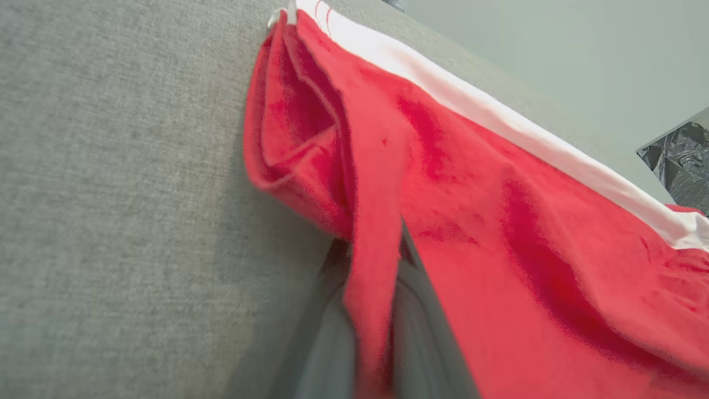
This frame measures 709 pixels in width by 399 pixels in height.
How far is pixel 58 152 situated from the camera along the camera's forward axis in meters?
0.091

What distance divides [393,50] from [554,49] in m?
0.785

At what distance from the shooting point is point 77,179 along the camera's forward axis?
9.0 centimetres

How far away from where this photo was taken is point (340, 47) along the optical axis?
0.535 feet

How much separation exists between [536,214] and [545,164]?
2.99 inches

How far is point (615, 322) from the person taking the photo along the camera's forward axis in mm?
161

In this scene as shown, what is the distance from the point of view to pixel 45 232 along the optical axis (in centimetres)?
8.2

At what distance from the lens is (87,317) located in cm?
7.8

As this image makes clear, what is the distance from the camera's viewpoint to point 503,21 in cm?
70.2

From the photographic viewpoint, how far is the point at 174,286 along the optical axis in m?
0.091

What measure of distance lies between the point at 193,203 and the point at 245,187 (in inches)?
0.69

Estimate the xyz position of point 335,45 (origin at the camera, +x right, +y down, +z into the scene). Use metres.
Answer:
(-0.009, -0.072, 0.160)

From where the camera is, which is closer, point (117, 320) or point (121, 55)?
point (117, 320)

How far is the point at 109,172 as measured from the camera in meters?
0.095

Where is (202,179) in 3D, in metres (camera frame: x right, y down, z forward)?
(-0.047, -0.006, 0.108)

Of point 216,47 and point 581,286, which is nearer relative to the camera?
point 216,47

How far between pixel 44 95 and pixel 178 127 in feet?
0.116

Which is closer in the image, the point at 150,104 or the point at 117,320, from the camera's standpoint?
the point at 117,320

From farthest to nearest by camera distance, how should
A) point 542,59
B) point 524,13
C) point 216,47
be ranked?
point 542,59 > point 524,13 > point 216,47

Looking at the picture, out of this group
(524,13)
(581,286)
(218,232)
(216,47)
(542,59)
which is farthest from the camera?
(542,59)

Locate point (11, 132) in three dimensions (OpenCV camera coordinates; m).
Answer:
(-0.089, -0.017, 0.088)

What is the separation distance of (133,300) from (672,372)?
0.846 feet

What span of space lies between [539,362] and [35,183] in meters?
0.182
